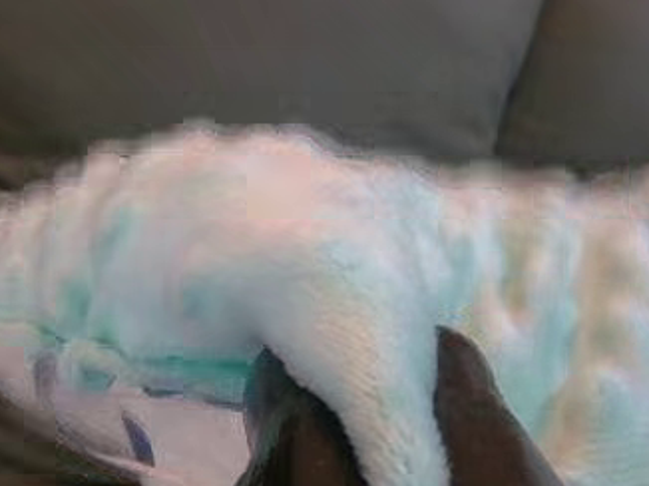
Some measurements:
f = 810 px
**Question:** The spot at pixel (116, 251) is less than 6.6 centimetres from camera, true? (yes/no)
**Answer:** No.

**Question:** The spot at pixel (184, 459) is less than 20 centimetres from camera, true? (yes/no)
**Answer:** Yes.

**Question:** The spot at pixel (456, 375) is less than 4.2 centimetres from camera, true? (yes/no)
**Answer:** No.

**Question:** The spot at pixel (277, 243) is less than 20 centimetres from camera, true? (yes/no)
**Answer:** Yes.

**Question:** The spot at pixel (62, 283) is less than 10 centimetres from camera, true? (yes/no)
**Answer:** No.

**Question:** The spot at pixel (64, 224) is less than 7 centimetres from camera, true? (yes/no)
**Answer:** No.

